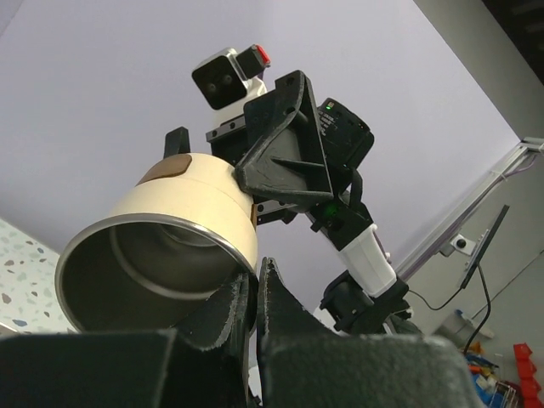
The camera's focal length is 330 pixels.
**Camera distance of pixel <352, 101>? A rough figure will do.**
75cm

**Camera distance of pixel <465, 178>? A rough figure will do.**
84cm

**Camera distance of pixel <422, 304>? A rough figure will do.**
269cm

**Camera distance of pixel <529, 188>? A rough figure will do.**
255cm

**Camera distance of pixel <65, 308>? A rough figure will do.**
13cm

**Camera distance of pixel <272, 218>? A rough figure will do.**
27cm

